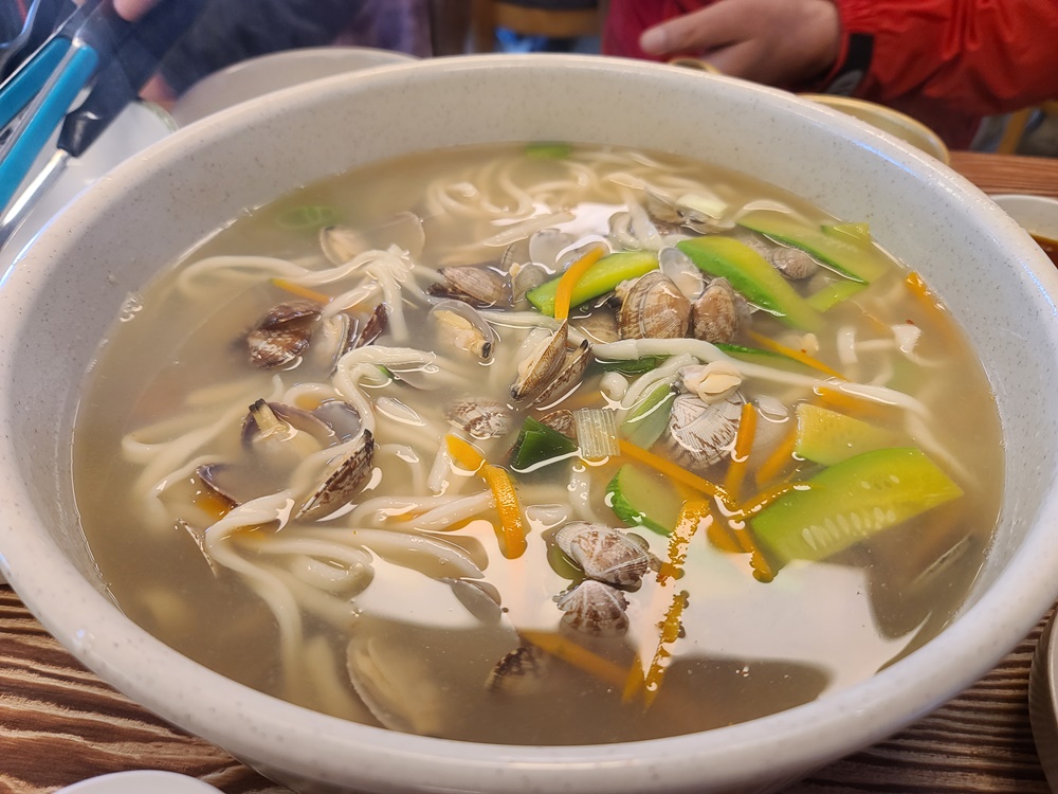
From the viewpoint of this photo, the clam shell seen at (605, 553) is 299 mm away.
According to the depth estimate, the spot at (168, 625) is 295 mm from the camera.
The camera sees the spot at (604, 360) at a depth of 372 mm.
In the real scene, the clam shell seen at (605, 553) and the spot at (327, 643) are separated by 85 mm, point to point.
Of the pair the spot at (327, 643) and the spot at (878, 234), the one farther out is the spot at (878, 234).
